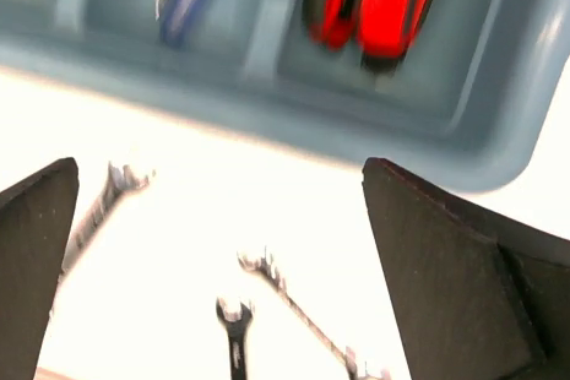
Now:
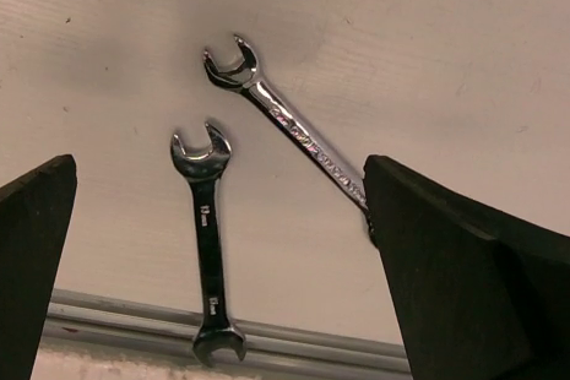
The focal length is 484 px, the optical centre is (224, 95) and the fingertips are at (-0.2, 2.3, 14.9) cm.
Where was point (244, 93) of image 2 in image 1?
[263, 276]
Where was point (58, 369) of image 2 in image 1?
out of view
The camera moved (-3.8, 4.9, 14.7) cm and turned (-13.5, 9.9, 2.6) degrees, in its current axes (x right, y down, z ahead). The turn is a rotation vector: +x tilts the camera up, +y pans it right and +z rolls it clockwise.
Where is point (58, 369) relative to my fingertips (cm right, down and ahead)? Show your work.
Match in image 1: out of view, so can't triangulate
Depth by eye ≈ 27.2 cm
Right of the camera ≈ -9.5 cm
Down from the camera ≈ 15.6 cm
From the fingertips = (right, down, depth) − fingertips = (-9.5, 15.6, 27.2) − (-0.2, 2.3, 14.9) = (-9.3, 13.3, 12.3) cm
Between the fingers? no
